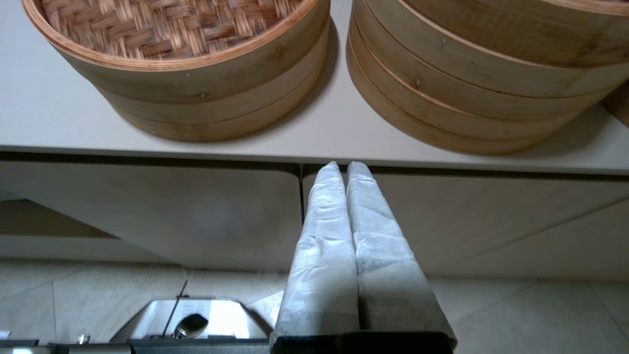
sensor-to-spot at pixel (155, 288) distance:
1121mm.
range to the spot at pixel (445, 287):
1176mm.
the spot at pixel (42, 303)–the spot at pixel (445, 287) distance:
1432mm.
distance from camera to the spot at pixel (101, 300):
1100mm.
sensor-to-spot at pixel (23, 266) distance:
1140mm.
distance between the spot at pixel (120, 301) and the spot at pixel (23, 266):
395mm.
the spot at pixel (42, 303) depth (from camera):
1094mm.
